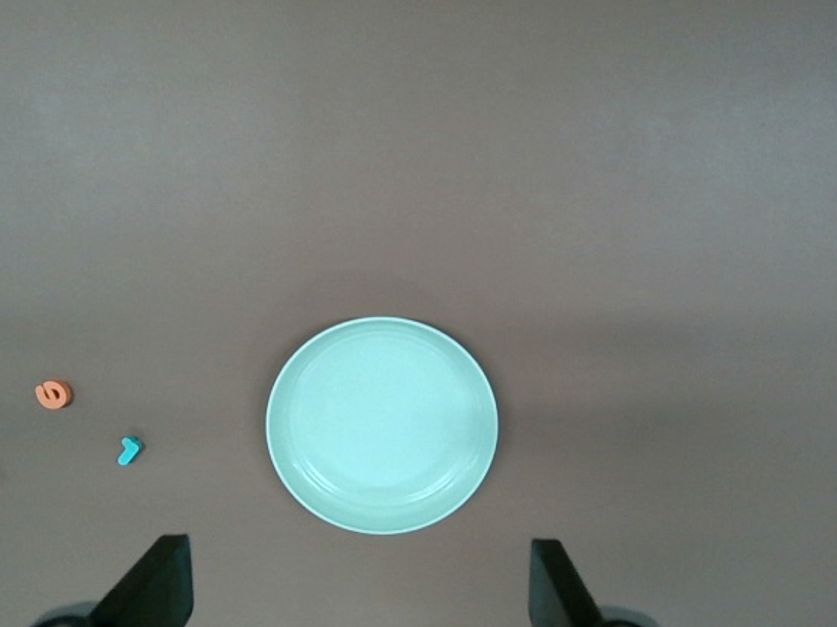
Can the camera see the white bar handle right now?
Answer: no
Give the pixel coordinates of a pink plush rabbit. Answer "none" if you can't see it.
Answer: none
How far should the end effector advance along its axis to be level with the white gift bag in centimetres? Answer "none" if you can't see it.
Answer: none
